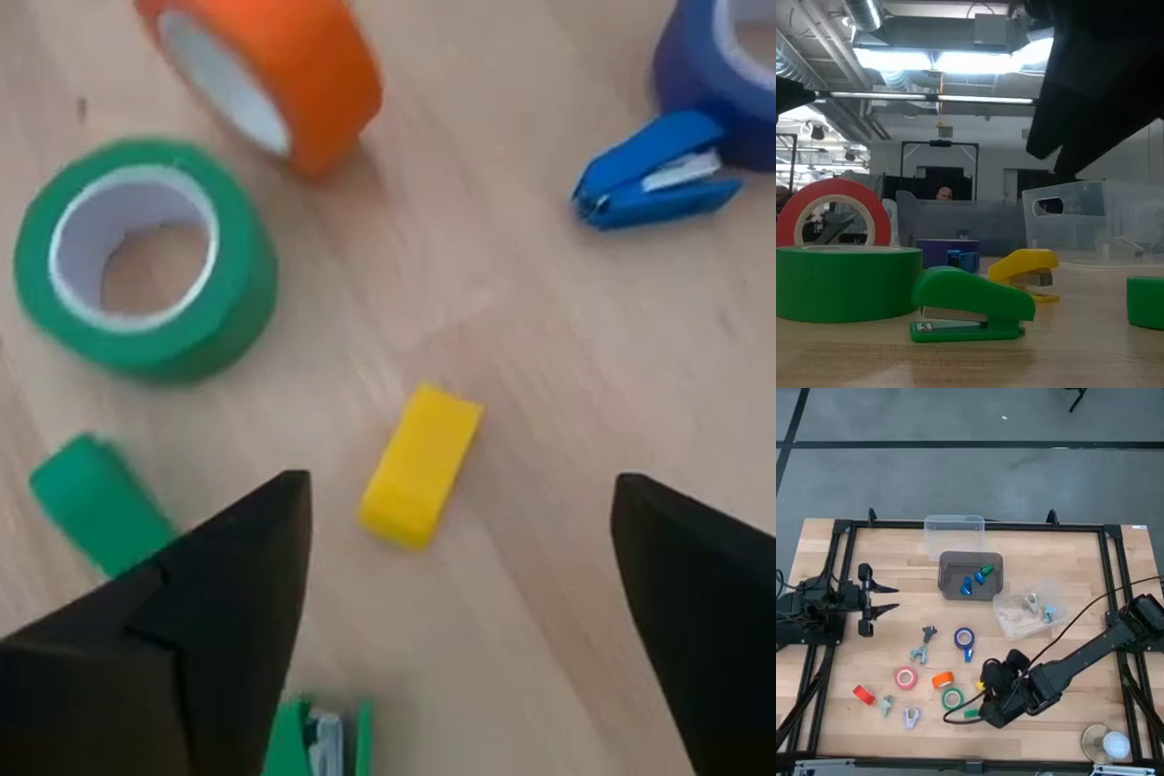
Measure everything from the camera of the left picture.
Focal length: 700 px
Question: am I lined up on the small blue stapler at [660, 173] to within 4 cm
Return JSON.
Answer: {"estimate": false}

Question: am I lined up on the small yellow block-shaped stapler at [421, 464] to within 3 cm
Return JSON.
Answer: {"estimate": true}

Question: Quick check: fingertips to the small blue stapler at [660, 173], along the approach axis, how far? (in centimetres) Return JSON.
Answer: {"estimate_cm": 9.2}

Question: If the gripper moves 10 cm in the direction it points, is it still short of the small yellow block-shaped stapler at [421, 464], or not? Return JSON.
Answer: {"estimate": false}

